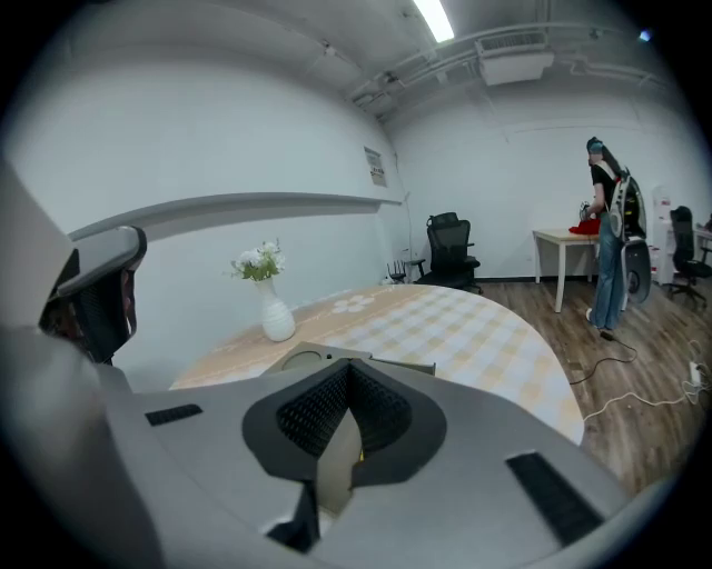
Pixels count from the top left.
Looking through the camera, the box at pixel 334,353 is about 0.31 m away.
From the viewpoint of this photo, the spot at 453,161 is 2.01 m away.
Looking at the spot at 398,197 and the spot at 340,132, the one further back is the spot at 398,197.
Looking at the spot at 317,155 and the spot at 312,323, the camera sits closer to the spot at 312,323.
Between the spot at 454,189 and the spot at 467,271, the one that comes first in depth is the spot at 467,271.
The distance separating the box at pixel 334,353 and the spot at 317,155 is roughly 1.71 m.
